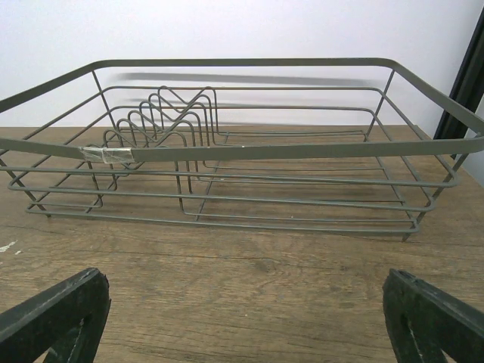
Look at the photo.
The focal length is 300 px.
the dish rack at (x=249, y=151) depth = 7.6 inches
